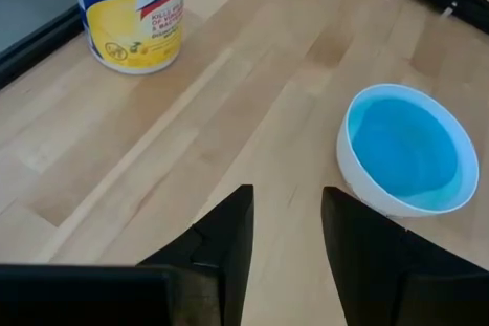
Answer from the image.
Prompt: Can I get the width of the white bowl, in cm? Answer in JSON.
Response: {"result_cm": 15.3}

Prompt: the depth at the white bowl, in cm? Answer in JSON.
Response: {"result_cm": 36.2}

